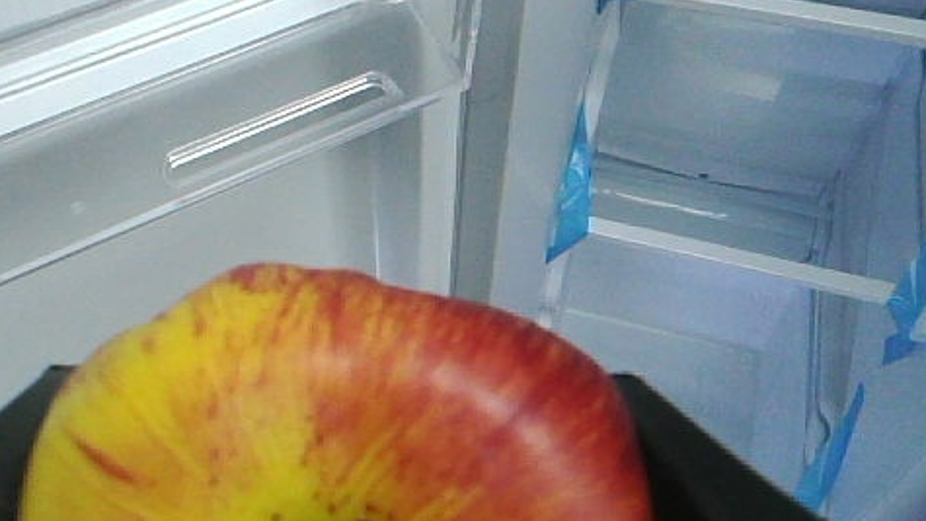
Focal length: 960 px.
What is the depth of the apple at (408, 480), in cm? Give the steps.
Physical size: about 5.9 cm
Edges: (26, 480), (644, 480)
Size in pixels = 644 - 26 = 618 px
Depth = focal length * physical size / size in pixels = 960 * 5.9 / 618 = 9.2 cm
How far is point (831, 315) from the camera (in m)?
1.100
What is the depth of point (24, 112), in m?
0.318
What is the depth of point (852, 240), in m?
1.078
